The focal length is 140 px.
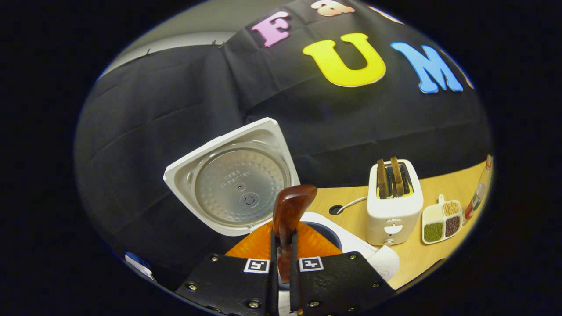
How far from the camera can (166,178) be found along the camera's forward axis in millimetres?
166

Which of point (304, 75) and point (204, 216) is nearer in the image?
point (204, 216)

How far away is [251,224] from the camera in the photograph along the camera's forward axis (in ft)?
0.90

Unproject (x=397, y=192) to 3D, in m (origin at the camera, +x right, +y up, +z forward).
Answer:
(0.238, -0.074, 0.210)

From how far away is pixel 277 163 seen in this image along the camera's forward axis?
25.6 centimetres

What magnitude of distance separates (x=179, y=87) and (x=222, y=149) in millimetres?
774

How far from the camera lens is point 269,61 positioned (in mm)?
554

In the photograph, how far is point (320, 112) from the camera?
58.4 cm

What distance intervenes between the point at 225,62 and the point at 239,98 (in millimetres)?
342

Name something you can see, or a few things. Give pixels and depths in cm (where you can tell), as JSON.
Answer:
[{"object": "tabletop", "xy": [417, 252]}, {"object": "wooden spoon", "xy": [289, 210], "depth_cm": 9.1}, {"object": "rice cooker", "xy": [351, 239]}]

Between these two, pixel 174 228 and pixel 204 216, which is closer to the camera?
pixel 204 216

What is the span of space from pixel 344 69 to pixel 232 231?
2.309ft

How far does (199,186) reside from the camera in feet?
0.67

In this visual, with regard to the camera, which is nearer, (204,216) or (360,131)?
(204,216)

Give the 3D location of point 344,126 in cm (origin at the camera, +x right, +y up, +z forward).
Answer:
(27.2, 16.6, 55.7)

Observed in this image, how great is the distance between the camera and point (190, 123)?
25.63 inches

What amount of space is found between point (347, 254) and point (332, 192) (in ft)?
1.83

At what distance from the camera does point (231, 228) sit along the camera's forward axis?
25.5 cm
